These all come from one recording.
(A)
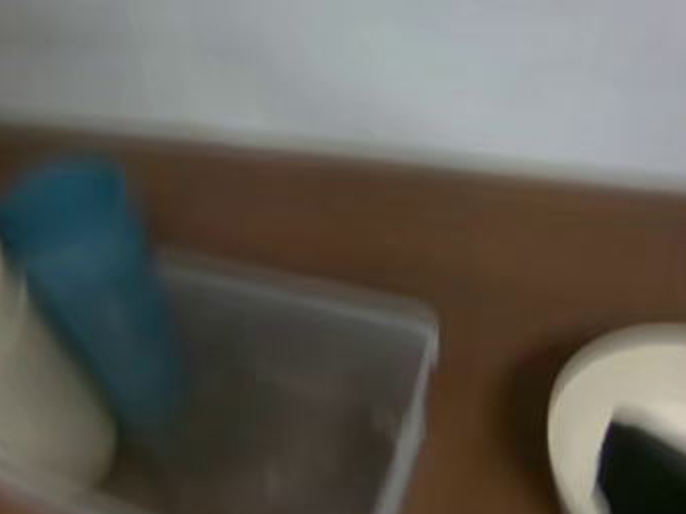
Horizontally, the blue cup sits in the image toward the left.
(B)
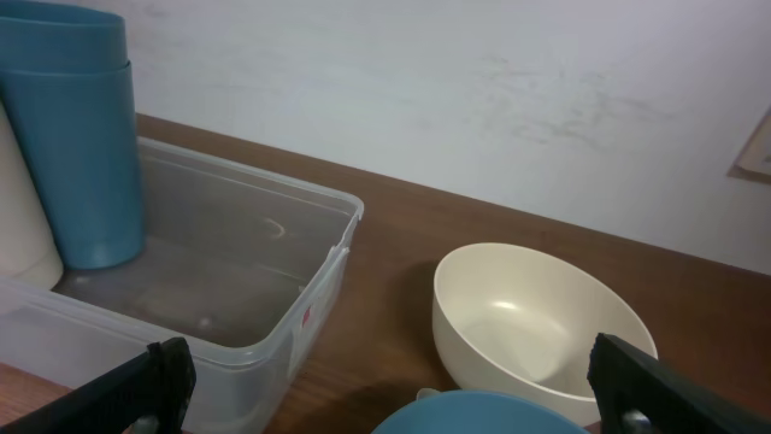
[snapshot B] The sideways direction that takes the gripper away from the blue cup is right.
